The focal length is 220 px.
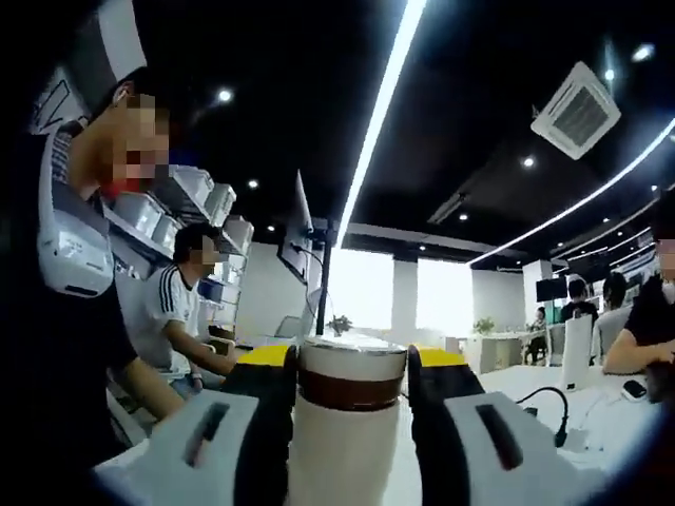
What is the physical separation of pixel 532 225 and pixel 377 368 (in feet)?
16.329

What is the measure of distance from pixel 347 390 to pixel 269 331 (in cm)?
445.6

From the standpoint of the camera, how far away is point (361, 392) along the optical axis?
3.29 inches

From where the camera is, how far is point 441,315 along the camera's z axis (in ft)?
15.191

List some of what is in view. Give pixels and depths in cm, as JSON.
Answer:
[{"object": "monitor", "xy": [301, 248], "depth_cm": 85.6}, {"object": "cup lid", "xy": [353, 371], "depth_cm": 8.7}]

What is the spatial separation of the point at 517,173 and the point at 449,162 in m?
1.068

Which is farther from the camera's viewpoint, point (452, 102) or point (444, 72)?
point (452, 102)

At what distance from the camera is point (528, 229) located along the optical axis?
3.560 m

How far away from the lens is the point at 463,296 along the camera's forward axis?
485.7 cm

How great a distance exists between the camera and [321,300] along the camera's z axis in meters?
0.905

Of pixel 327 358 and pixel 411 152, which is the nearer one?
pixel 327 358

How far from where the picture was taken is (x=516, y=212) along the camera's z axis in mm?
3190

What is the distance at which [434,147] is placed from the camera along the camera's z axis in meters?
2.392

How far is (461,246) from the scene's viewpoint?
177.51 inches

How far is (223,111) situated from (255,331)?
3.824m

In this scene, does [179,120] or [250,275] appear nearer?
[179,120]

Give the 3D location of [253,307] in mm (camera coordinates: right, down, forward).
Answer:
(-1935, 1245, 4050)

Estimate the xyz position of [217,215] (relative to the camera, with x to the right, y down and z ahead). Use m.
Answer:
(-1.463, -0.329, 2.137)
